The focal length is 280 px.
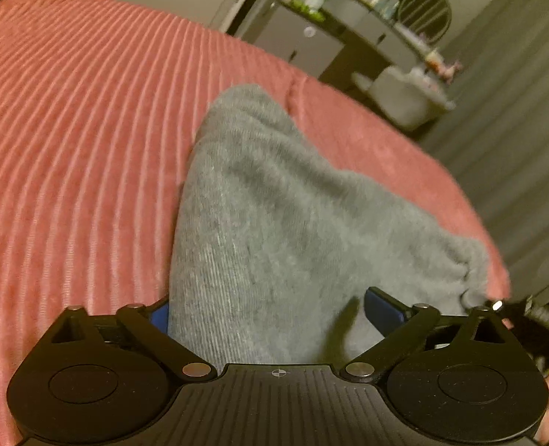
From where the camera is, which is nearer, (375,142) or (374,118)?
(375,142)

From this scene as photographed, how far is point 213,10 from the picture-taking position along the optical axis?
1.250 metres

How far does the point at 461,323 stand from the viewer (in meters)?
0.076

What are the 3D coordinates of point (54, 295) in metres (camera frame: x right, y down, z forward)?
(-0.097, 0.032, 0.090)

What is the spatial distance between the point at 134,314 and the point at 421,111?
1.536 meters

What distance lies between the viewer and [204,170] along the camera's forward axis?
131mm

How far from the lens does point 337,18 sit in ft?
3.624

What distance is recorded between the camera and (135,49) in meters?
0.214

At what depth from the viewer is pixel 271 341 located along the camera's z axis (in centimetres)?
11.4

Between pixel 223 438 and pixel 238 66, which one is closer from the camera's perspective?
pixel 223 438

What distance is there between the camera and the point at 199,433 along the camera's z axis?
41 mm

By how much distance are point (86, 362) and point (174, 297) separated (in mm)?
53

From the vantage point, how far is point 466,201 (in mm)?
676

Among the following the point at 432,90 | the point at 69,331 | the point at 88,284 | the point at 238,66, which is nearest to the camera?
the point at 69,331

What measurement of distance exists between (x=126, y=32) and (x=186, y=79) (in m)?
0.117

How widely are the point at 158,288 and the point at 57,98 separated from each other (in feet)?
0.504

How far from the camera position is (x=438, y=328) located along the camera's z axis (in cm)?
7.8

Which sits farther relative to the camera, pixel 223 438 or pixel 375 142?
pixel 375 142

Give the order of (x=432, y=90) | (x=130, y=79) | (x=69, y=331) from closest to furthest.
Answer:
1. (x=69, y=331)
2. (x=130, y=79)
3. (x=432, y=90)

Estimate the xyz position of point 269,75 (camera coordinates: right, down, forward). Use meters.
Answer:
(-0.007, -0.198, 0.335)

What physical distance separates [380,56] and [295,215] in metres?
1.522

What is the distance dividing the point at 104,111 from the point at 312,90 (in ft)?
1.040

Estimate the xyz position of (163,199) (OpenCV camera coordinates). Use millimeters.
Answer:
(-64, -13, 151)
